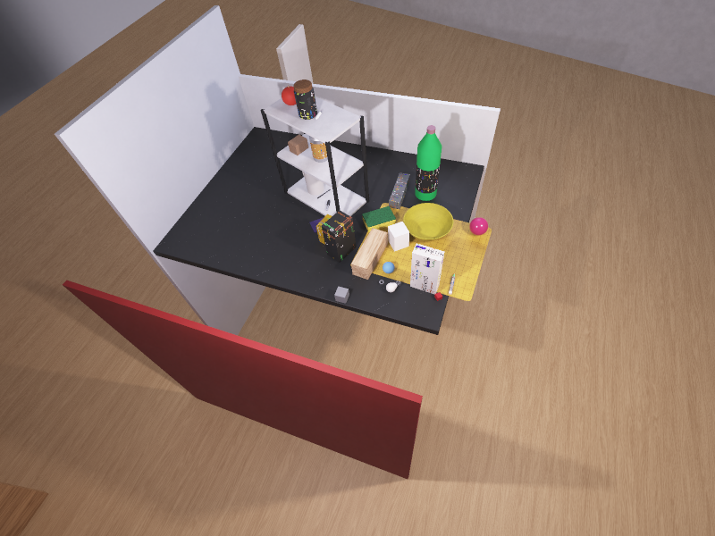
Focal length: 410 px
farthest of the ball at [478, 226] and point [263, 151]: point [263, 151]
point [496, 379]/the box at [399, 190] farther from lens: point [496, 379]
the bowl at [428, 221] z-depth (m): 1.57
